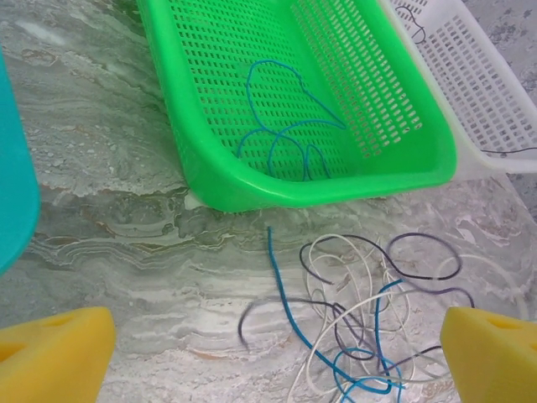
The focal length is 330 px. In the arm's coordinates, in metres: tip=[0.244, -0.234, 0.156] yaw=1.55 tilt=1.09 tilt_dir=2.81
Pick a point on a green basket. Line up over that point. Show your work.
Green basket: at (344, 45)
Going straight down, the gripper lands at: (162, 368)
Error right in the picture ≈ 0.132 m
Error up in the picture ≈ 0.332 m
Picture right, in the arm's axes = (cos(yaw), sin(yaw)) = (cos(1.55), sin(1.55)) = (0.021, 1.000)
Picture up, in the arm's axes = (-sin(yaw), cos(yaw)) = (-1.000, 0.021)
Move = error right · picture right + error up · picture up = 0.132 · (0.021, 1.000) + 0.332 · (-1.000, 0.021) = (-0.329, 0.139) m
Target = tip + move = (0.244, -0.234) + (-0.329, 0.139) = (-0.085, -0.095) m
Distance to move = √((-0.329)² + 0.139²) = 0.357 m
Lined up before moving (within 0.02 m)? 0.357 ≥ 0.02, so no
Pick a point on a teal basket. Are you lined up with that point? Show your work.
Teal basket: at (19, 191)
Going straight down, the gripper lands at: (162, 368)
Error right in the picture ≈ -0.078 m
Error up in the picture ≈ 0.039 m
Picture right, in the arm's axes = (cos(yaw), sin(yaw)) = (cos(1.55), sin(1.55)) = (0.021, 1.000)
Picture up, in the arm's axes = (-sin(yaw), cos(yaw)) = (-1.000, 0.021)
Move = error right · picture right + error up · picture up = -0.078 · (0.021, 1.000) + 0.039 · (-1.000, 0.021) = (-0.041, -0.077) m
Target = tip + move = (0.244, -0.234) + (-0.041, -0.077) = (0.203, -0.311) m
Distance to move = √((-0.041)² + (-0.077)²) = 0.087 m
Lined up (within 0.02 m)? 0.087 ≥ 0.02, so no
